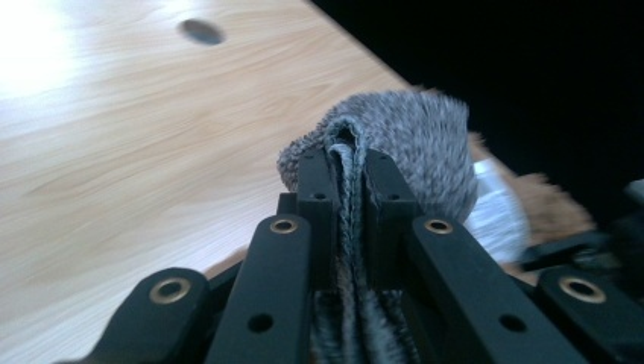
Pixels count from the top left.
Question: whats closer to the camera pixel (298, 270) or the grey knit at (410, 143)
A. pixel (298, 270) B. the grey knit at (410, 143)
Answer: A. pixel (298, 270)

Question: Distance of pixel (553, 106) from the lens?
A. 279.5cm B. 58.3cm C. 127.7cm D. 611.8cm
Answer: B. 58.3cm

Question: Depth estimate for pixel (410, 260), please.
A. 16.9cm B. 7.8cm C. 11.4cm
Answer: B. 7.8cm

